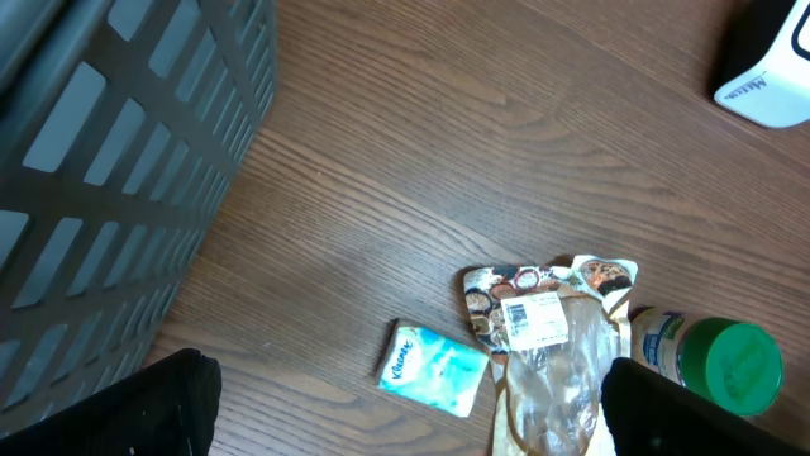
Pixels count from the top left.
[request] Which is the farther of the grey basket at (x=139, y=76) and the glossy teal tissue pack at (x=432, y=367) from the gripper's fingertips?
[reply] glossy teal tissue pack
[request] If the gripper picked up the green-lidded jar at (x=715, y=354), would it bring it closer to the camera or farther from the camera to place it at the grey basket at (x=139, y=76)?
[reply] closer
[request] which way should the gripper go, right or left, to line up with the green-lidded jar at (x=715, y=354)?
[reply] right
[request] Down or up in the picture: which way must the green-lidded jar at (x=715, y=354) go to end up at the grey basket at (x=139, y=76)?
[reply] up
